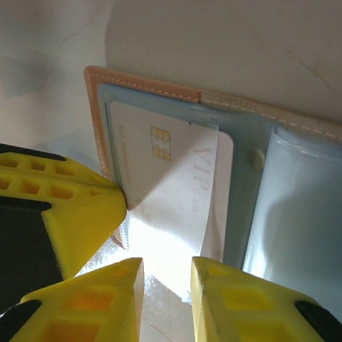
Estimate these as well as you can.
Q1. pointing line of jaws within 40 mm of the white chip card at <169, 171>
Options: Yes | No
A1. Yes

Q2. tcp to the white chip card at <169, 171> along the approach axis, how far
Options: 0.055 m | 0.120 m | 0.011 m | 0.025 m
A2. 0.025 m

